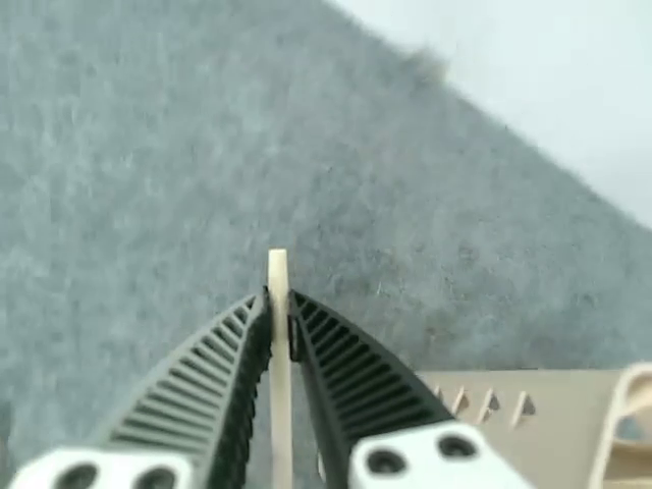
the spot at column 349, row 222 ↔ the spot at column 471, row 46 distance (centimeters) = 15.7
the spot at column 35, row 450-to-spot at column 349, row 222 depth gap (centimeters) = 9.4
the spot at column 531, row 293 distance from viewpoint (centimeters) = 33.4
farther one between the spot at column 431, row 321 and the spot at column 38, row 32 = spot at column 431, row 321
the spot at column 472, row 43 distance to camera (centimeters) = 32.5
